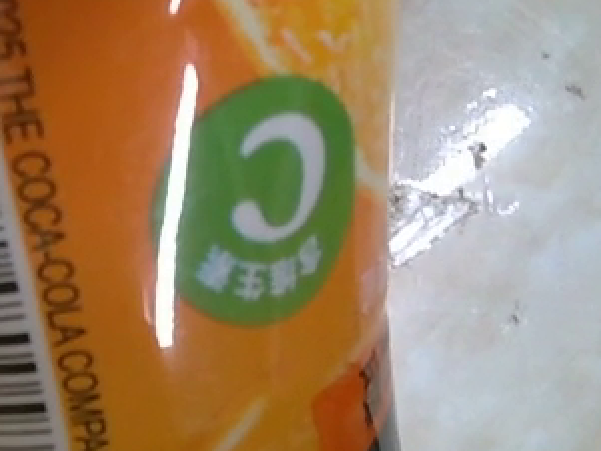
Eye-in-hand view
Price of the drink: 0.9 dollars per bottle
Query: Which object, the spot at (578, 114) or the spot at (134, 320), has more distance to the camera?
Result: the spot at (578, 114)
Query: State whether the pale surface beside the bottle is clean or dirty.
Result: It is a bit dirty, with dark specks and smudges on it.
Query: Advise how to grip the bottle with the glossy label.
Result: Firmly around its body, without squeezing hard
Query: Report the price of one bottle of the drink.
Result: 0.9 dollars
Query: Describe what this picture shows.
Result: A close-up of an orange drink bottle's label with a green badge bearing a white letter C, against a pale, shiny surface with some dark specks.
